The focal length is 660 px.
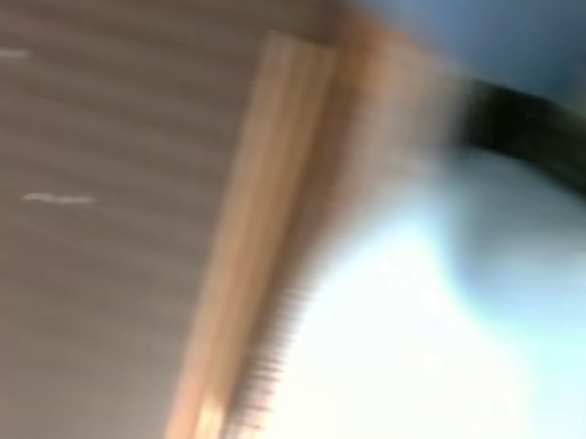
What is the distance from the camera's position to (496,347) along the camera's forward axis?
5.91 inches

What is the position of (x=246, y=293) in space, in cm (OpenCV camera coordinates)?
(-1.9, 3.3, 29.4)

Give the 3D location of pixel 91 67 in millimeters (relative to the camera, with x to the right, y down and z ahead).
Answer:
(-88, -68, 316)

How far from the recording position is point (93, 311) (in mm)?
315

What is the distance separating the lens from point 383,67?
279 mm

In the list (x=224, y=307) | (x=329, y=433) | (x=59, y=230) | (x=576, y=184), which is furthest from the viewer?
(x=59, y=230)

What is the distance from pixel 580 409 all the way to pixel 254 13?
8.25 inches

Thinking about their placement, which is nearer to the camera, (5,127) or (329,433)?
(329,433)

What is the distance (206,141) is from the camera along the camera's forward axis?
300 millimetres

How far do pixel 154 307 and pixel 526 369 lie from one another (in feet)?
0.62

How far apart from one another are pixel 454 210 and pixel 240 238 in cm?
14.2

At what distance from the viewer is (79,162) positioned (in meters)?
0.32

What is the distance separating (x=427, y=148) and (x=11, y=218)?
0.719 ft

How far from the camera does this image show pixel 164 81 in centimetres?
30.6

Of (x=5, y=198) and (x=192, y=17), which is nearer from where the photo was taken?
(x=192, y=17)

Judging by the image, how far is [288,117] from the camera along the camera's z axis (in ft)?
0.95

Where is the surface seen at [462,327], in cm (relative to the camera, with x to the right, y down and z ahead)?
(4.1, 2.6, 15.3)

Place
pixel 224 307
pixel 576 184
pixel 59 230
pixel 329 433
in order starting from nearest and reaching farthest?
pixel 329 433
pixel 576 184
pixel 224 307
pixel 59 230

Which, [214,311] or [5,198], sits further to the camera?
[5,198]

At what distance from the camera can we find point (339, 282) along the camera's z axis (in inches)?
6.80

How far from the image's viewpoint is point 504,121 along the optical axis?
25.6 cm

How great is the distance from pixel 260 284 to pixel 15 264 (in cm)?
11.9

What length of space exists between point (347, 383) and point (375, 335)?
0.63 inches
